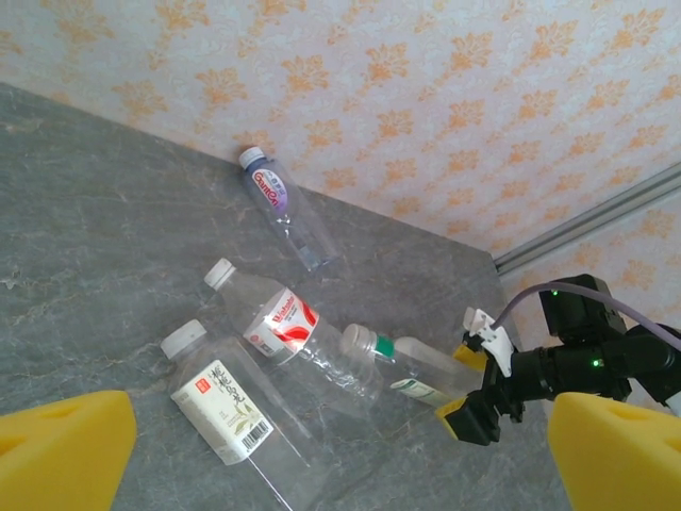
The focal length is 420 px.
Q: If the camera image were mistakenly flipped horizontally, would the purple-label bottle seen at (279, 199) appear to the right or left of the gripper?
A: right
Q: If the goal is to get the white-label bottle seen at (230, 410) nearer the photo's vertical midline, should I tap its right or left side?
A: left
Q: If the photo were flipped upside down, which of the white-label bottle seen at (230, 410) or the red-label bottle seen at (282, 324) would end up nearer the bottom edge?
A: the red-label bottle
